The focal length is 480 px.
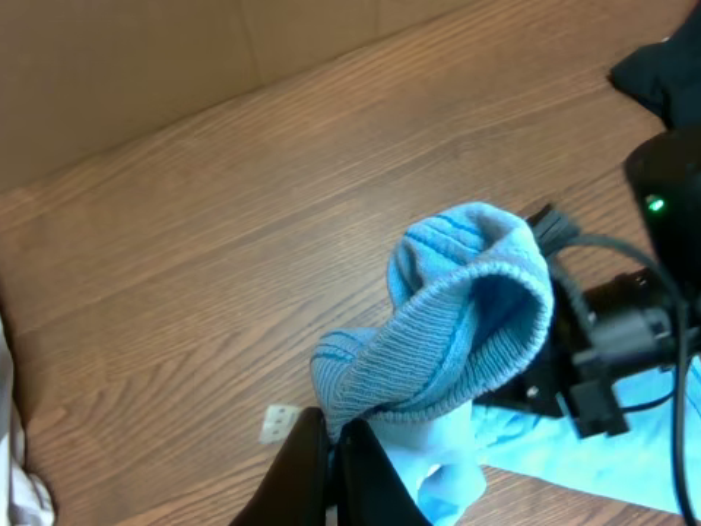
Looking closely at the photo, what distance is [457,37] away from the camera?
1.862 feet

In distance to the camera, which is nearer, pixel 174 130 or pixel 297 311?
pixel 297 311

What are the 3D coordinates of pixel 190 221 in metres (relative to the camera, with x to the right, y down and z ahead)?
(-0.173, -0.045, 0.509)

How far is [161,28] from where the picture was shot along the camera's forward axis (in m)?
0.407

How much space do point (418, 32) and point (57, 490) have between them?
2.045 ft

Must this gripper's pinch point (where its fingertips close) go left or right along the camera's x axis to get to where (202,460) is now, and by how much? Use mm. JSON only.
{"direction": "left", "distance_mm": 137}

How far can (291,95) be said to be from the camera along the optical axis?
548 mm

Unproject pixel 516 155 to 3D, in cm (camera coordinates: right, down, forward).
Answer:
(18.2, -11.8, 52.7)

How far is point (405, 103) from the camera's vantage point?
0.545 metres

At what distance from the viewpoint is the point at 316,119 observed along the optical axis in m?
0.540

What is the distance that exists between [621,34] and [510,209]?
26.8 cm

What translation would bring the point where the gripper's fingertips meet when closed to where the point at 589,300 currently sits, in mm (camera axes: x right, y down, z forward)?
(147, -12, 193)

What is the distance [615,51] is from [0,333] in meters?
0.732

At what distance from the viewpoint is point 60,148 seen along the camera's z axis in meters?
0.494

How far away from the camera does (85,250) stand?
1.643ft

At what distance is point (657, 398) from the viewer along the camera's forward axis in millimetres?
417

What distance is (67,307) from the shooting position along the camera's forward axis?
0.484m

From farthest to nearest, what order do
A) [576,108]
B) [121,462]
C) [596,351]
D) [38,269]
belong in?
1. [576,108]
2. [38,269]
3. [121,462]
4. [596,351]

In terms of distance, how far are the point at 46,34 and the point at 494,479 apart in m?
0.538

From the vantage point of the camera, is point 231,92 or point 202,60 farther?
point 231,92

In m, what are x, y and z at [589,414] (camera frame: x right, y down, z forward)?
(0.135, 0.086, 0.271)

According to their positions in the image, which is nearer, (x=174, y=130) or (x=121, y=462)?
(x=121, y=462)

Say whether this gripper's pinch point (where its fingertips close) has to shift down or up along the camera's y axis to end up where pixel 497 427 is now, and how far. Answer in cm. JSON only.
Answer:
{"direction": "down", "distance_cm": 10.7}

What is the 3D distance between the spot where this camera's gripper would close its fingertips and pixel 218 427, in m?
0.399

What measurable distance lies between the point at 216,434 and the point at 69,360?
17.1 cm

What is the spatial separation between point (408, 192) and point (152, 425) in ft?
1.155

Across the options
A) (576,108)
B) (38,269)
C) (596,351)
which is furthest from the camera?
(576,108)
